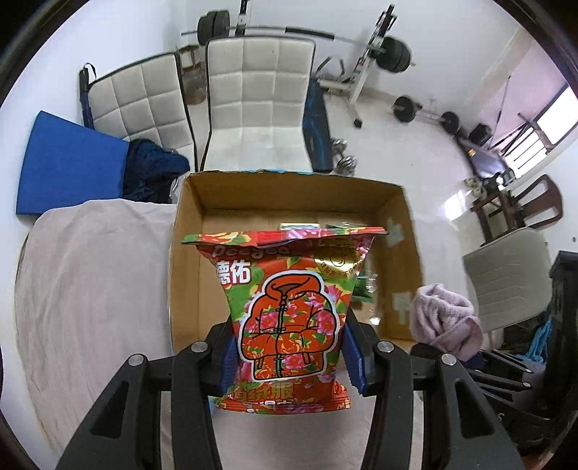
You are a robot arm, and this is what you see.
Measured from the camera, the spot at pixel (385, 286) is 14.2 inches away.
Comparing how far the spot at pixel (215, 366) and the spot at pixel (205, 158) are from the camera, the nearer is the spot at pixel (215, 366).
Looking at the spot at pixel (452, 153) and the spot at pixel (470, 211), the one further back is the spot at pixel (452, 153).
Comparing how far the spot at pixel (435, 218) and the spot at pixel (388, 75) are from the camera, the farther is the spot at pixel (388, 75).
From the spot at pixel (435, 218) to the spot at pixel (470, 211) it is 66.4 inches.
